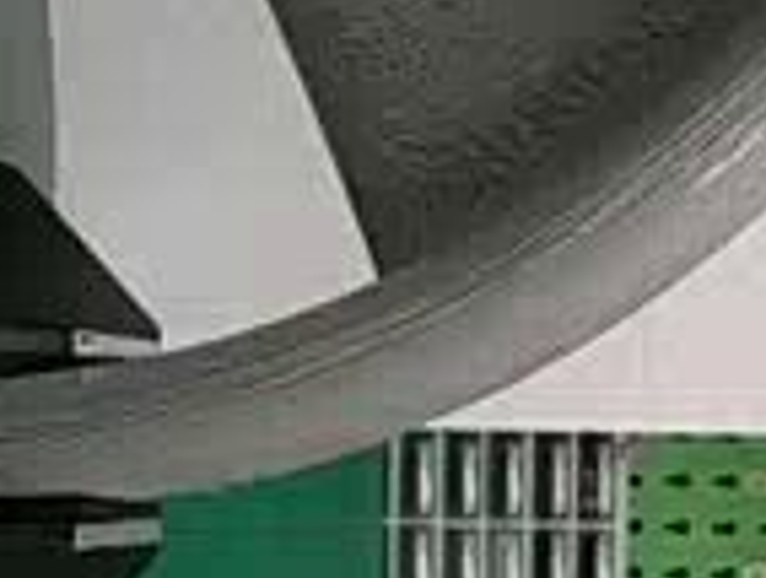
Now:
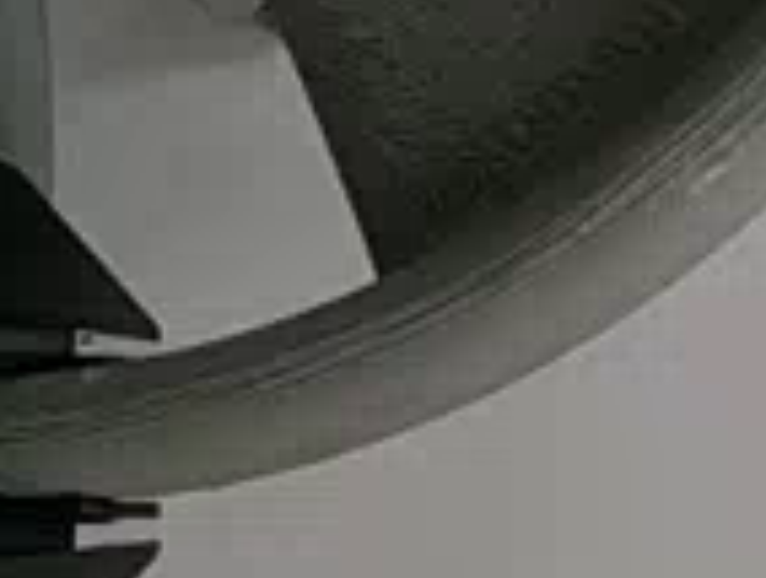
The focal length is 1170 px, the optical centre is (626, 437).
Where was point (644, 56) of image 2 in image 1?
moved
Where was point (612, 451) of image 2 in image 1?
out of view
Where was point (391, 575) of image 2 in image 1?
out of view
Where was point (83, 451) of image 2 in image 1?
on the gripper
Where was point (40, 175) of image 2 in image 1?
on the gripper
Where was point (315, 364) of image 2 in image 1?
on the gripper
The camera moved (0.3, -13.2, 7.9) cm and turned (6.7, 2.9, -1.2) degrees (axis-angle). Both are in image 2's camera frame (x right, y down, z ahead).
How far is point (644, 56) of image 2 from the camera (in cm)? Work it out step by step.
In image 1: it moved, so can't triangulate
Depth by eye ≈ 13.7 cm
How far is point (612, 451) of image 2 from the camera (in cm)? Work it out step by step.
In image 1: out of view, so can't triangulate
Depth by eye ≈ 29.0 cm
